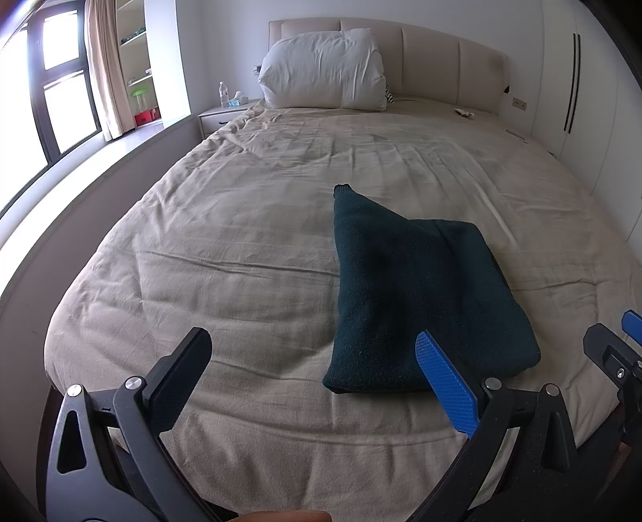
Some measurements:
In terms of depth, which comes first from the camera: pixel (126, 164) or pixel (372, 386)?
Pixel (372, 386)
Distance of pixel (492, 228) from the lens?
0.379 m
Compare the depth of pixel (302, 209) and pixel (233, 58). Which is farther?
Pixel (233, 58)
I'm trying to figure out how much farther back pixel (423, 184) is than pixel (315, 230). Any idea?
0.110 m
